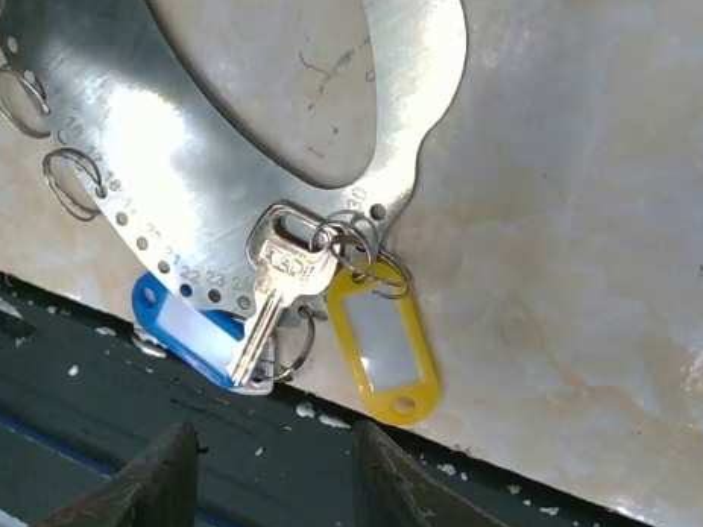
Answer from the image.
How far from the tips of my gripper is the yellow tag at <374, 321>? 48 mm
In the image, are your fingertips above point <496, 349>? no
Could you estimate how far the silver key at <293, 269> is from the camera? 181 mm
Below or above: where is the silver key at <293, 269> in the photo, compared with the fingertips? above
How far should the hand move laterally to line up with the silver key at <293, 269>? 5 mm to the right
